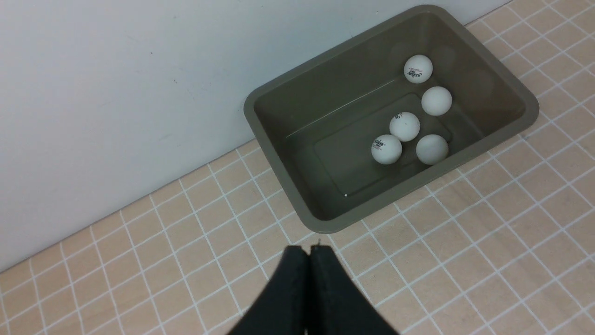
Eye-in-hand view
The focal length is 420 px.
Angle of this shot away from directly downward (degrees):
29
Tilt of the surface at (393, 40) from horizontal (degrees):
80
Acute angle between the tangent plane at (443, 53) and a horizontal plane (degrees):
80
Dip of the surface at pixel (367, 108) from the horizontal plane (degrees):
1
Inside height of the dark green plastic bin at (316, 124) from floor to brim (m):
0.09
